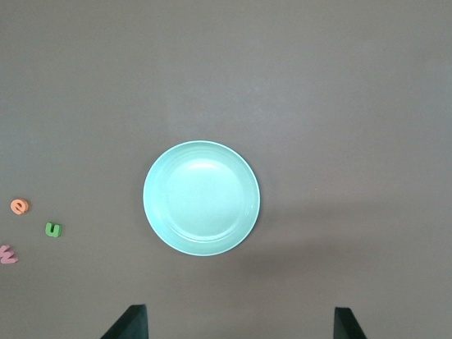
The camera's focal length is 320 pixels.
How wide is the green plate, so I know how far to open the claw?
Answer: 19.9cm
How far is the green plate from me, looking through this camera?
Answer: 56.0cm
